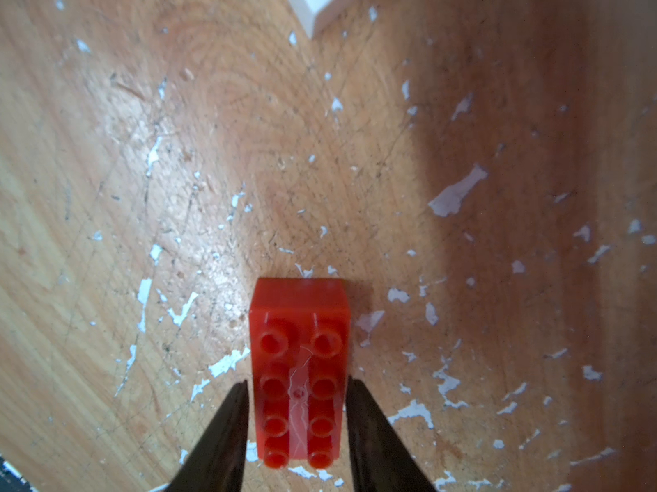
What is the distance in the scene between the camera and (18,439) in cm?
11.7

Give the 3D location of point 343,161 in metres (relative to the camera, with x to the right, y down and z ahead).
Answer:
(0.004, -0.025, 0.088)

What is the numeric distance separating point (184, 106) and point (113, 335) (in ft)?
0.29

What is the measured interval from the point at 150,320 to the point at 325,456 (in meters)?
0.08

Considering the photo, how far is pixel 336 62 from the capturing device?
78mm

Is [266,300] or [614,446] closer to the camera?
[266,300]

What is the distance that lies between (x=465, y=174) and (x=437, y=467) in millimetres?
134

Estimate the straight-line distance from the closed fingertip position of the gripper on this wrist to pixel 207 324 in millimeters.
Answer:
43

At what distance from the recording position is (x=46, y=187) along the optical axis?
0.08m

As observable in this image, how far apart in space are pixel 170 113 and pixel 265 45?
0.03 metres

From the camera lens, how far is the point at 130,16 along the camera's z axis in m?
0.07

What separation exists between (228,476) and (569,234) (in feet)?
0.43

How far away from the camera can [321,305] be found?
88mm

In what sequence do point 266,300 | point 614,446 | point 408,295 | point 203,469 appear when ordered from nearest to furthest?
1. point 203,469
2. point 266,300
3. point 408,295
4. point 614,446

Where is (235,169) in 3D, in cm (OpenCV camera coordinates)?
(-3.0, -2.3, 8.5)

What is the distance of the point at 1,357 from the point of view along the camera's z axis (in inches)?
3.97

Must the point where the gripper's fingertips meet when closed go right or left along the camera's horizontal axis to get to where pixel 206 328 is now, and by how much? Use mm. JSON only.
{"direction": "left", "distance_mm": 38}

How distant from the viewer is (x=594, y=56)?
0.09 meters

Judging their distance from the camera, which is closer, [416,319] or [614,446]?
[416,319]

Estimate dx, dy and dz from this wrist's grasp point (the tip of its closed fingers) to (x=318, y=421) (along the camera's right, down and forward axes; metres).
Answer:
(0.006, 0.008, 0.002)

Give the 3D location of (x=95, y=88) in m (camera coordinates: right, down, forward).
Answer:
(-0.068, -0.043, 0.073)

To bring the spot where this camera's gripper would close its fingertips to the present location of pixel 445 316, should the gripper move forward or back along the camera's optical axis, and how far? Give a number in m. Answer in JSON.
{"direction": "forward", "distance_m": 0.018}

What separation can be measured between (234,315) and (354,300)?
0.153 ft

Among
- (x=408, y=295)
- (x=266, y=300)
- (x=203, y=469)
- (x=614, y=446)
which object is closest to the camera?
(x=203, y=469)

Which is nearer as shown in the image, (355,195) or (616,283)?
(355,195)

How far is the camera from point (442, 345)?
0.12 meters

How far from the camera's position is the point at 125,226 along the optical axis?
0.09 m
